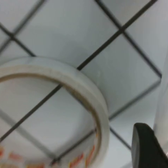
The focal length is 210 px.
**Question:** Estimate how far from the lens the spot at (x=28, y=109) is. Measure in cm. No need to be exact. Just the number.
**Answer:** 14

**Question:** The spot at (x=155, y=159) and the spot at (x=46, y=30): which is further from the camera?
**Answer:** spot at (x=46, y=30)

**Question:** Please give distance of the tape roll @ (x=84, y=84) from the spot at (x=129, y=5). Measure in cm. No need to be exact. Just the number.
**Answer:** 5

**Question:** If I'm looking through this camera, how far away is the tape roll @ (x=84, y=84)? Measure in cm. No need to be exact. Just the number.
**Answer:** 12

